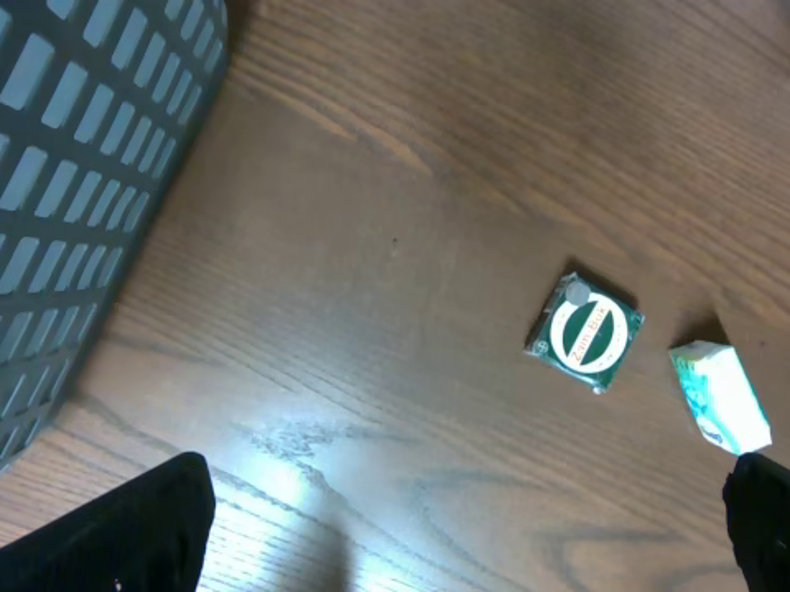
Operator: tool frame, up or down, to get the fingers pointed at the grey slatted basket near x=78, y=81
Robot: The gripper should go up.
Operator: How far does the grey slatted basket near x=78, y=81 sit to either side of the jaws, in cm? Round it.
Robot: About 15 centimetres to the left, I think.
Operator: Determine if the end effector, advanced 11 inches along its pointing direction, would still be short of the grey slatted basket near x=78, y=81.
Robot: No
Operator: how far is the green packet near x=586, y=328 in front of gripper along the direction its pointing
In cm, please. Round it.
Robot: Looks like 26 centimetres.
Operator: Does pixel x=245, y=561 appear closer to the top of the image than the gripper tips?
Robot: No.
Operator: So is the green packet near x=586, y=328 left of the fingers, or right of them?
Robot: It's right for the green packet near x=586, y=328.
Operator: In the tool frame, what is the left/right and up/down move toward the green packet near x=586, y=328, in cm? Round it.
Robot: Go 9 centimetres to the right and 11 centimetres down.
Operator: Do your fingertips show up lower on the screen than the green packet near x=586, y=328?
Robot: Yes.
